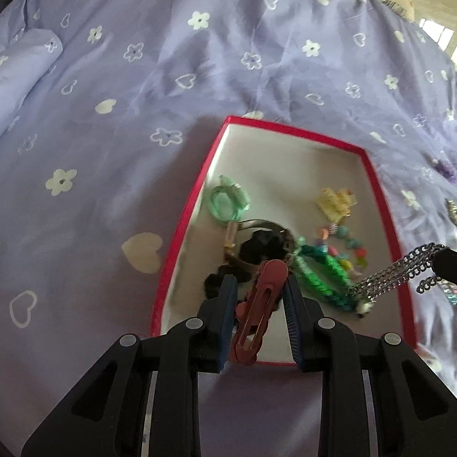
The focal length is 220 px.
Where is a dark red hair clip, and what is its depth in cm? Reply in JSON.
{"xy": [260, 305], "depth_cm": 10.9}
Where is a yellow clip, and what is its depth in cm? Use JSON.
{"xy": [336, 202], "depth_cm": 22.3}
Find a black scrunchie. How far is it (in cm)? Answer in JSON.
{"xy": [258, 247], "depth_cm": 17.8}
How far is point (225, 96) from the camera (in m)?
0.326
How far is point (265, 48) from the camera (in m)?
0.343
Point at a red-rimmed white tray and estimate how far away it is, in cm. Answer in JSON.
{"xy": [377, 190], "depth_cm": 25.5}
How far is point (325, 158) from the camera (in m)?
0.299
